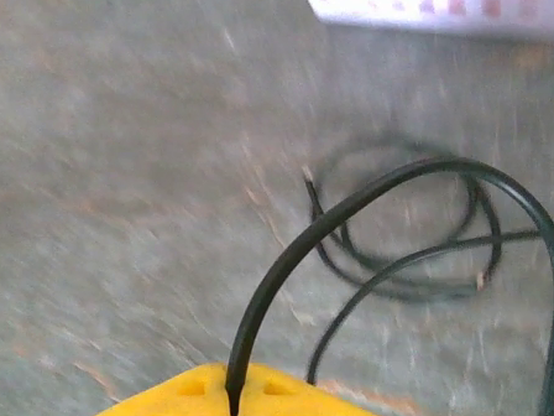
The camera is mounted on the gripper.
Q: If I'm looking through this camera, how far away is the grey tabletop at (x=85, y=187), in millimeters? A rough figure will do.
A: 323 mm.
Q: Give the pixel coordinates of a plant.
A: Not found.
